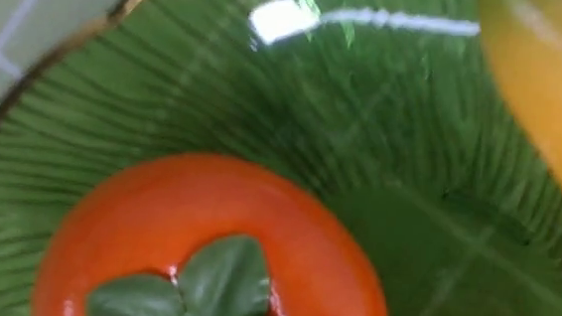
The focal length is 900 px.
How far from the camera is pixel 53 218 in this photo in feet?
0.83

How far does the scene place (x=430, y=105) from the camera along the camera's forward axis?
26.4cm

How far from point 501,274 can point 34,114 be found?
0.14 metres

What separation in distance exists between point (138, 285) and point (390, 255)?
0.304 ft

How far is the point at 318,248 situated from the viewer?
204mm

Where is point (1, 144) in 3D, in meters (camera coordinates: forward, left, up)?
(0.232, 0.072, 0.003)

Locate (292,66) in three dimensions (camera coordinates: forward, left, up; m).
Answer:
(0.259, -0.003, 0.026)

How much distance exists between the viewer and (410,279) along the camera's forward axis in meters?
0.27

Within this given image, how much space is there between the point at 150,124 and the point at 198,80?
18mm

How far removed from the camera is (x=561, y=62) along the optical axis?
21.0 centimetres

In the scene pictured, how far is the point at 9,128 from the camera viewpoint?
23.1 cm

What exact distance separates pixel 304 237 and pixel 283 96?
6.7 centimetres

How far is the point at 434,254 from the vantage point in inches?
10.44

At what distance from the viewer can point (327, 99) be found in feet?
0.87

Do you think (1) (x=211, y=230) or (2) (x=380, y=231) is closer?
(1) (x=211, y=230)

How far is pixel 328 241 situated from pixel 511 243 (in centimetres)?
8.1

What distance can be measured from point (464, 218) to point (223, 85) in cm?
8.0

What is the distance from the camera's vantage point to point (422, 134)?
0.868 feet

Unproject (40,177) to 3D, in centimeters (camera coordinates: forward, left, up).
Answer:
(24.5, 6.6, -0.5)

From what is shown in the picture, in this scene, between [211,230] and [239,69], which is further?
[239,69]

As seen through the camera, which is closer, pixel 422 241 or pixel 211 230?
pixel 211 230
